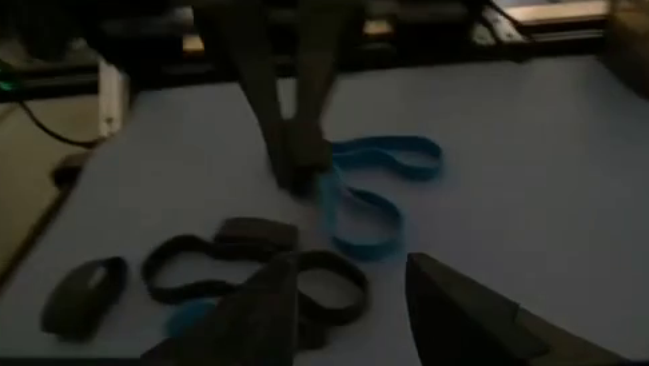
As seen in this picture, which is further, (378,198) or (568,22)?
(568,22)

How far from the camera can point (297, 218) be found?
323mm

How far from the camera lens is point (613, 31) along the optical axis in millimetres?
450

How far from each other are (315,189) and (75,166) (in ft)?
0.78

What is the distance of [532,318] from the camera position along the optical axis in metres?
0.07

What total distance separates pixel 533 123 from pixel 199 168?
0.992ft

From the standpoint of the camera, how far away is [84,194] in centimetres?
37.0

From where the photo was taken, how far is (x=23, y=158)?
6.909 feet

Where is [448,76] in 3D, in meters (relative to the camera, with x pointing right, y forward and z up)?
(0.136, 0.485, 0.117)

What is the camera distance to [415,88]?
0.47 metres

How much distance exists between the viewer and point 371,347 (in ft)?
0.77

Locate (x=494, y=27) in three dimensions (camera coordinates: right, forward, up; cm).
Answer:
(19.5, 50.5, 17.8)

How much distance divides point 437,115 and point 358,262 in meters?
0.20

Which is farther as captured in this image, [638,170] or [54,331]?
[638,170]

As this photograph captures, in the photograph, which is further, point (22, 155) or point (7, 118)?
point (7, 118)

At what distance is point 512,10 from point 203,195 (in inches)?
17.65

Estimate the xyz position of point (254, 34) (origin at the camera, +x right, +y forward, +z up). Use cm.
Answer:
(-2.9, 18.0, 6.1)

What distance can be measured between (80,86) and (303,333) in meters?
0.47

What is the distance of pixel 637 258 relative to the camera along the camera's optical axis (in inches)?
10.54

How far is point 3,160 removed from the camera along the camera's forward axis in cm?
210.0

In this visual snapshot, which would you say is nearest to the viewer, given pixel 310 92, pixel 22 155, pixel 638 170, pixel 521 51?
pixel 310 92

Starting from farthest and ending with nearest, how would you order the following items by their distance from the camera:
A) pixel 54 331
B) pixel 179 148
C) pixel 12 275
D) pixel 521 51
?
pixel 521 51 → pixel 179 148 → pixel 12 275 → pixel 54 331

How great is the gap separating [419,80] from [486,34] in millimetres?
101
